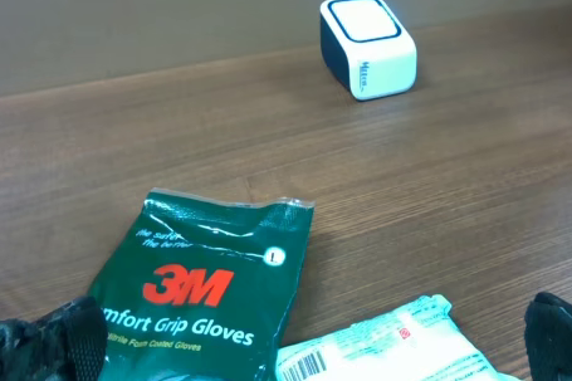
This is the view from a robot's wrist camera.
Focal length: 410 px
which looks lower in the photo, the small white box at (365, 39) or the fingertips The fingertips.
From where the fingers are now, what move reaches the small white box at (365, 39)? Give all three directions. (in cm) Right by 5.3 centimetres, up by 0.4 centimetres, forward by 41.6 centimetres.
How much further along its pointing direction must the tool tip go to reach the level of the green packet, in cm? ~13.2 centimetres.
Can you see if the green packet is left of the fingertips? Yes.
